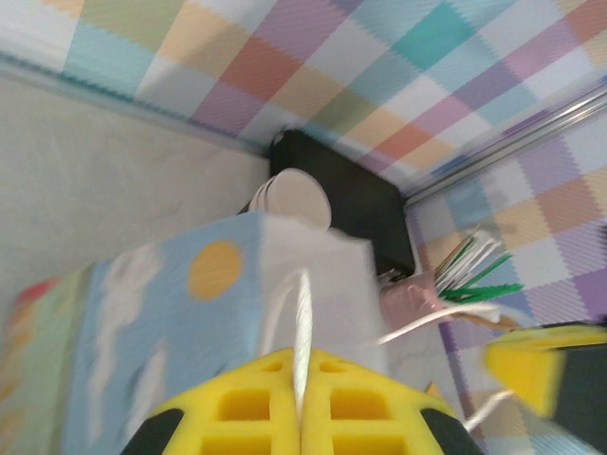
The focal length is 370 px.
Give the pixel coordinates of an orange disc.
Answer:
[215, 269]

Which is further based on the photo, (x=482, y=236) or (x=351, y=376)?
(x=482, y=236)

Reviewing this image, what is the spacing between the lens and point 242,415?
0.238 feet

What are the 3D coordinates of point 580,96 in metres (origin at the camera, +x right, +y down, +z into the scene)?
(0.535, -0.251, 0.698)

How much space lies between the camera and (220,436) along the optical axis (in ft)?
0.190

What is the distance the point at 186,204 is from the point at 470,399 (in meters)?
0.724

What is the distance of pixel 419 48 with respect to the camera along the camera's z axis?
0.535 m

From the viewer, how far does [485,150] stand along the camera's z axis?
819mm

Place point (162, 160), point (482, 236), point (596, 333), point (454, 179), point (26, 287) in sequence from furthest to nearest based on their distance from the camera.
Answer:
point (454, 179)
point (482, 236)
point (162, 160)
point (26, 287)
point (596, 333)

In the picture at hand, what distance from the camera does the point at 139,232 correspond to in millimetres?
443

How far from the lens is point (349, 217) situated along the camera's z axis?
61.9 cm

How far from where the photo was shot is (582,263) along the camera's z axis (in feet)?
2.253

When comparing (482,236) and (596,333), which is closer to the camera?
(596,333)

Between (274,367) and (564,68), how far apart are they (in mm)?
769

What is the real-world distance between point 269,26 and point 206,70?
10.7 centimetres

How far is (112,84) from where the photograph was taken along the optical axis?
19.58 inches

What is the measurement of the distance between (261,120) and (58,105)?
28.8 cm

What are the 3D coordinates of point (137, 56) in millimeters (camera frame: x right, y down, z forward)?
(-202, -218, 466)
